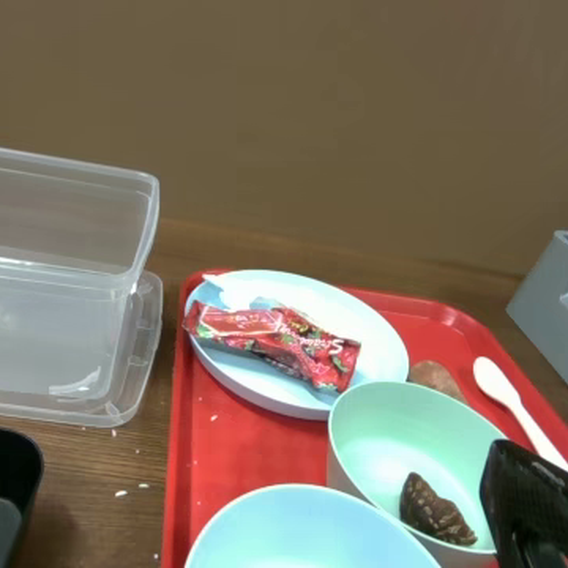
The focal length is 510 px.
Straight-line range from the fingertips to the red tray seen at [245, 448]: 23.7 centimeters.
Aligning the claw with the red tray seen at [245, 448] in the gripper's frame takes 0.5 centimeters right and 16.2 centimeters down.
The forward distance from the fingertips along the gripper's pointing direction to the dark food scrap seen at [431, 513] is 12.7 centimeters.
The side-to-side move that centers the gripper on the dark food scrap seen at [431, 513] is 10.8 centimeters right.
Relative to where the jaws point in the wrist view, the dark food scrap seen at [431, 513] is 16.5 centimeters down.
